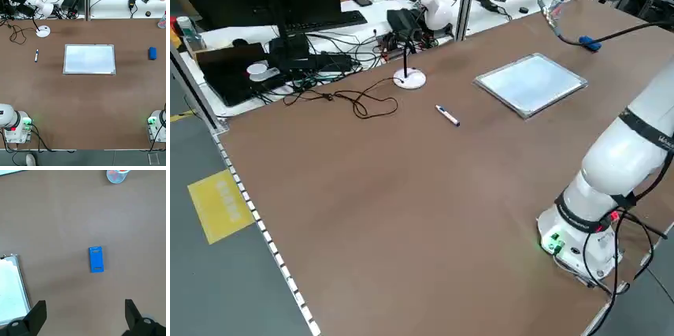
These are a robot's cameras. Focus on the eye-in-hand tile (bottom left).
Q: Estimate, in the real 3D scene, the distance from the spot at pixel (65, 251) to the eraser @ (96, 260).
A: 5.6 inches
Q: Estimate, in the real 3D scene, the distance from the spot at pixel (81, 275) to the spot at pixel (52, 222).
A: 10.4 inches
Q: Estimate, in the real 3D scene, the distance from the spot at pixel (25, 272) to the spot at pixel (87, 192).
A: 17.3 inches
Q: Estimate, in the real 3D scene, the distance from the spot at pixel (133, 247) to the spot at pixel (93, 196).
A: 11.1 inches
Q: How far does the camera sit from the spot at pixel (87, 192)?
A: 22.1 inches
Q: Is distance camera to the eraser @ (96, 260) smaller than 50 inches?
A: yes
